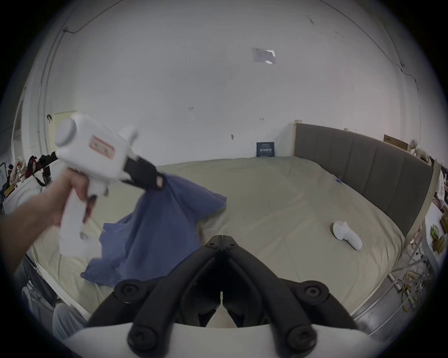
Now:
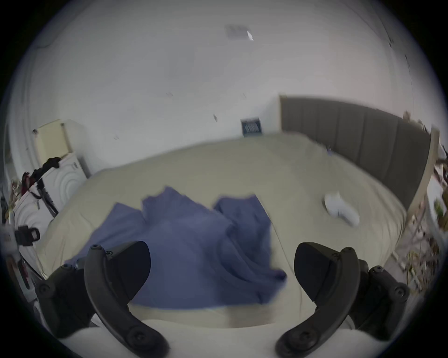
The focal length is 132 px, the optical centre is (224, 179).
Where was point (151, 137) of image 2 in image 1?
[167, 146]
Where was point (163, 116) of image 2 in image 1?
[182, 127]
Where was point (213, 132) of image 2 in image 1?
[229, 151]
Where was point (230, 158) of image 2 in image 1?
[245, 179]
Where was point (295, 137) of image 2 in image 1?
[306, 164]
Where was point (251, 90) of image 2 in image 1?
[269, 113]
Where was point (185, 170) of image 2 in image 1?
[201, 185]
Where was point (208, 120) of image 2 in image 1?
[225, 138]
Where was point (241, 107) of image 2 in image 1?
[258, 129]
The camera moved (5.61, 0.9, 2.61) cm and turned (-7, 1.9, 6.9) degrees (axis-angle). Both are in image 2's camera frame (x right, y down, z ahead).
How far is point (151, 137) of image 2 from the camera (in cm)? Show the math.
In image 1: (167, 146)
Lens distortion: too large to triangulate
Estimated depth ≈ 102.7 cm
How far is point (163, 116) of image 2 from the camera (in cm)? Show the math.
In image 1: (182, 127)
Lens distortion: too large to triangulate
Estimated depth ≈ 96.0 cm
